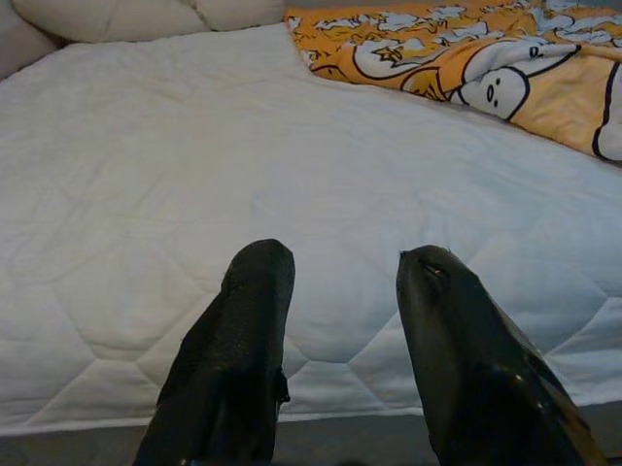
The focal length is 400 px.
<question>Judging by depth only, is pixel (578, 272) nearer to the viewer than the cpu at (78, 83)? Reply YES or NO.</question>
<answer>not in frame</answer>
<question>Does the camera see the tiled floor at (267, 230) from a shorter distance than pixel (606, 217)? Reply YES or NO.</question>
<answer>tiled floor not found</answer>
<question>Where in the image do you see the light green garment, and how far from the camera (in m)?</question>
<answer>no light green garment visible</answer>
